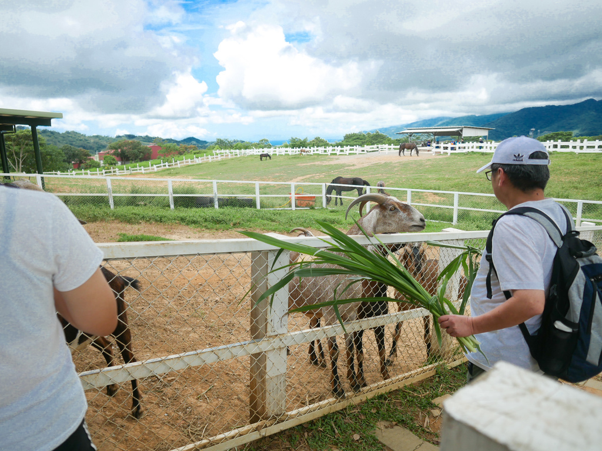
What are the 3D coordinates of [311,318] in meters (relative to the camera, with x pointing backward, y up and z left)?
(-3.79, -0.97, -0.11)

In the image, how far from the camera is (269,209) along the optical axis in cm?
1509

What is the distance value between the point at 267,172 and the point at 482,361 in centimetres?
3499

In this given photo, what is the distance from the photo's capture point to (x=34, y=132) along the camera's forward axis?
48.4 ft

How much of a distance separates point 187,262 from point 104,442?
16.1 feet

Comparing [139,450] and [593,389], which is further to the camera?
[593,389]

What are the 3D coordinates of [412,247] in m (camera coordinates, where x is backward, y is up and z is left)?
(-4.08, -0.25, -1.25)

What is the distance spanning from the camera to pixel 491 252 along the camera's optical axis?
1.74 meters

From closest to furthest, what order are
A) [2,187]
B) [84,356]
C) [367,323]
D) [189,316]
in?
[2,187] → [367,323] → [84,356] → [189,316]

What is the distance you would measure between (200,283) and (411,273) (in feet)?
12.5

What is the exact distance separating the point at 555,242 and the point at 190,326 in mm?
4148

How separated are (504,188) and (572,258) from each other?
1.37 feet

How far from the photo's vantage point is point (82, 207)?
12789mm

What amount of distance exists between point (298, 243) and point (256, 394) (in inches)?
47.9

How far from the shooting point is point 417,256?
418 centimetres

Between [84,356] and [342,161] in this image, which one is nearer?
[84,356]

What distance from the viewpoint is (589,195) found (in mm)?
18016

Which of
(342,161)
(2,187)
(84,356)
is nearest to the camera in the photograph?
(2,187)

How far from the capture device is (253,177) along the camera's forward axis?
33656 mm

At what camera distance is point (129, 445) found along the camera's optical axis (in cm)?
268

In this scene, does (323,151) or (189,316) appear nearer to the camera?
(189,316)

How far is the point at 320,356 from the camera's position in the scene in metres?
4.17

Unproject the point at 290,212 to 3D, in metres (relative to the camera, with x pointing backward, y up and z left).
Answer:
(-14.66, 0.51, 0.44)
